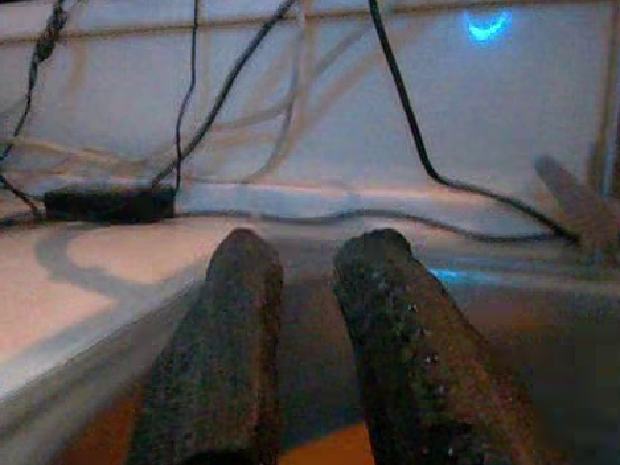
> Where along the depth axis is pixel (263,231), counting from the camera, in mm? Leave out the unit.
499
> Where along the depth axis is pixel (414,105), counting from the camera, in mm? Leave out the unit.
467
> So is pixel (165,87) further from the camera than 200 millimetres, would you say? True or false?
true
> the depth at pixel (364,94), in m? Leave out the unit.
0.481
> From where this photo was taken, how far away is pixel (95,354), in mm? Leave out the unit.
273
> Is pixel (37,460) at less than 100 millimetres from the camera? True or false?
false
